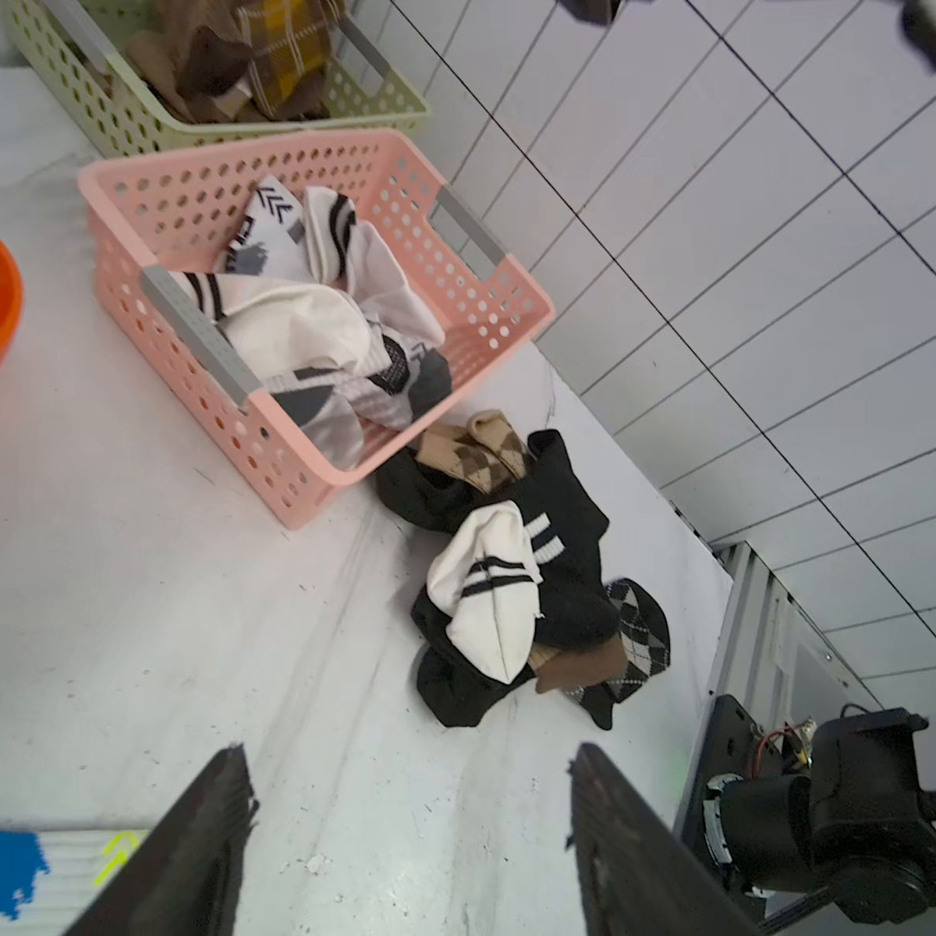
### What's the offset between my fingertips and the pink basket at (165, 200), per axis of my own frame?
13.8 cm left; 8.2 cm up; 29.3 cm forward

### Where along the depth axis is the white sock at (483, 573), counting from the camera?
32.3 cm

### How far up or down in the gripper frame must the TCP shift to be aligned with the green basket at (129, 125)?
12.3 cm up

### what is distance of the green basket at (129, 125) to the camera
35.3 cm

### How far apart sideways are the gripper tips and the white sock at (483, 573), and in what direction?
5.6 cm right

### lateral offset of the green basket at (129, 125) from the gripper fingers?
17.7 cm left

